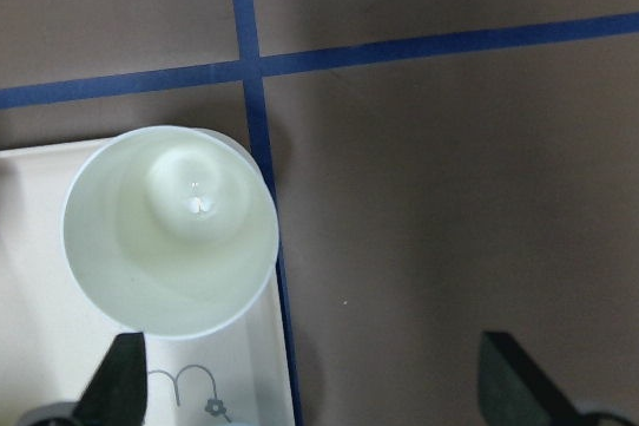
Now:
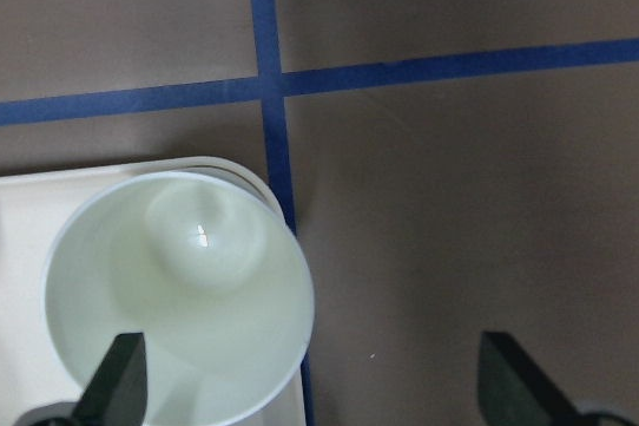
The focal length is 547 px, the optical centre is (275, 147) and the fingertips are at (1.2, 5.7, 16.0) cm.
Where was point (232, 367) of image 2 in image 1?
[216, 296]
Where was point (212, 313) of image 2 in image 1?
[203, 260]
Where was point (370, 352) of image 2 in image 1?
[343, 299]
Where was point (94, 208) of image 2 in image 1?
[101, 161]
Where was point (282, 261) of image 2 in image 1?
[260, 214]
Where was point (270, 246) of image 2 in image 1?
[250, 202]
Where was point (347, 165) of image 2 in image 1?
[318, 136]
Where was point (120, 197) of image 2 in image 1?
[123, 157]
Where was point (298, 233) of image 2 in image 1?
[277, 195]
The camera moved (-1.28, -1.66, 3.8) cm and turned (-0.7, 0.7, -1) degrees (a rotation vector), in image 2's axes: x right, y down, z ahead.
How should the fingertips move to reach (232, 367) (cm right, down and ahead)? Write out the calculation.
Match in image 1: (216, 296)
Lens distortion: small
Corrected for the turn = (216, 296) rotated by (0.7, -0.7, 1) degrees = (207, 288)
Parallax in y = 288 - 367 = -79 px
Pixels from centre = 288 - 147 = 141 px
Depth = (focal length * move down - pixels from centre * move ahead) / parallax = (547 * (-1.66) - 141 * 3.8) / (-79) = (-908.02 - 535.8) / (-79) = -1443.82 / (-79) = 18.3 cm
Right of the camera = (x - centre x) * depth / focal length = (232 - 275) * 18.3 / 547 = -1.4 cm
Down from the camera = (y - centre y) * depth / focal length = (367 - 147) * 18.3 / 547 = 7.4 cm
Offset = (right, down, depth) - fingertips = (-1.4, 7.4, 18.3) - (1.2, 5.7, 16.0) = (-2.6, 1.7, 2.3) cm
Is that point where the fingertips would close? no
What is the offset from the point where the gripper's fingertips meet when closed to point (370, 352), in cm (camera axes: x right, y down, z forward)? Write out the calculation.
Match in image 1: (343, 299)
Lens distortion: small
Corrected for the turn = (343, 299) rotated by (0.7, -0.7, 1) degrees = (333, 293)
Parallax in y = 293 - 352 = -59 px
Pixels from centre = 293 - 147 = 146 px
Depth = (focal length * move down - pixels from centre * move ahead) / parallax = (547 * (-1.66) - 146 * 3.8) / (-59) = (-908.02 - 554.8) / (-59) = -1462.82 / (-59) = 24.8 cm
Right of the camera = (x - centre x) * depth / focal length = (370 - 275) * 24.8 / 547 = 4.3 cm
Down from the camera = (y - centre y) * depth / focal length = (352 - 147) * 24.8 / 547 = 9.3 cm
Offset = (right, down, depth) - fingertips = (4.3, 9.3, 24.8) - (1.2, 5.7, 16.0) = (3.1, 3.6, 8.8) cm
Is that point where the fingertips would close? no
